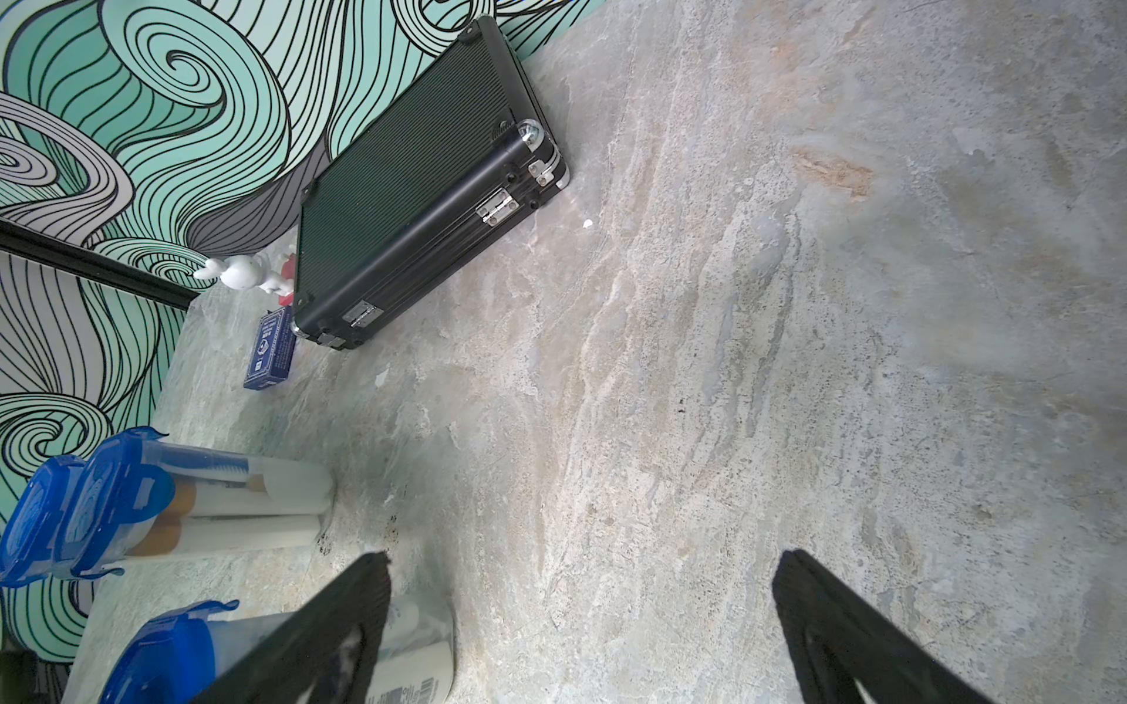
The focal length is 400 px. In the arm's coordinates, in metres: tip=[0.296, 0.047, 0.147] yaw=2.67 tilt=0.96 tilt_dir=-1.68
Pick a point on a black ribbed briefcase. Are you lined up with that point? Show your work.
Black ribbed briefcase: pixel (455, 165)
Going straight down, the gripper lands at: (699, 552)
Error right in the picture ≈ -0.156 m
Error up in the picture ≈ 0.274 m
Picture right, in the arm's axes = (cos(yaw), sin(yaw)) = (cos(2.67), sin(2.67)) = (-0.891, 0.454)
Picture up, in the arm's axes = (-sin(yaw), cos(yaw)) = (-0.454, -0.891)
Move = error right × picture right + error up × picture up = -0.156 × (-0.891, 0.454) + 0.274 × (-0.454, -0.891) = (0.015, -0.315) m
New position = tip + move = (0.296, 0.047) + (0.015, -0.315) = (0.311, -0.268) m
Distance to move = √(0.015² + (-0.315)²) = 0.315 m
Lined up (within 0.02 m)? 0.315 ≥ 0.02, so no
